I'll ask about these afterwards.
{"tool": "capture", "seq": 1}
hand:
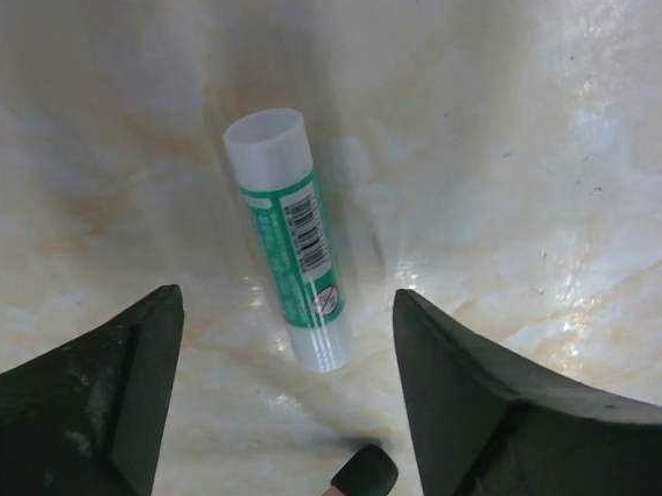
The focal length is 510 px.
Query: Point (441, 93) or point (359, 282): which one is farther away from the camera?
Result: Point (359, 282)
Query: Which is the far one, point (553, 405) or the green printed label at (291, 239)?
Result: The green printed label at (291, 239)
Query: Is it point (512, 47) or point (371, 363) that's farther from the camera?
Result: Point (371, 363)
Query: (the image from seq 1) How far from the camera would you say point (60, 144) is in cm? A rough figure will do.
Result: ~13 centimetres
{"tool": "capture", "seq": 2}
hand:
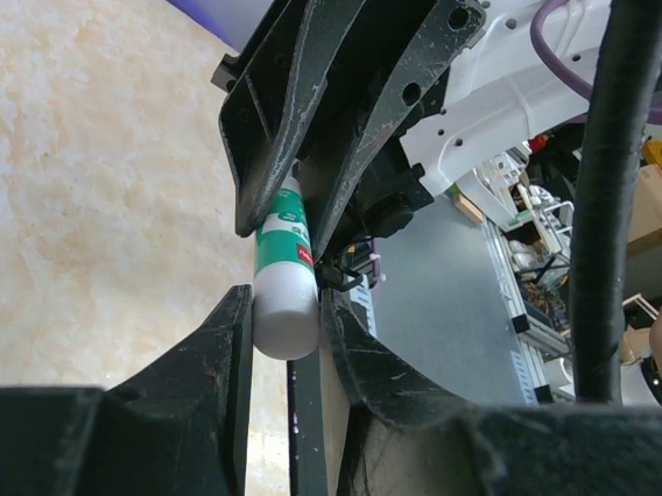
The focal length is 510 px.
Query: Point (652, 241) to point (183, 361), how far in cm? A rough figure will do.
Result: ~450 centimetres
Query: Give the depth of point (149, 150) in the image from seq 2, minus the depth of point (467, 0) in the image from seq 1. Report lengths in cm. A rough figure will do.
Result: 34 centimetres
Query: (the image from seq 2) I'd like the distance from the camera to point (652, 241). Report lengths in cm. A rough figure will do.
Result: ~391 centimetres
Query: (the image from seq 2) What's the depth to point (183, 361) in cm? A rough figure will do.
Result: ~9 centimetres
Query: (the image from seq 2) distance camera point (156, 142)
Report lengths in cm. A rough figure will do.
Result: ~47 centimetres
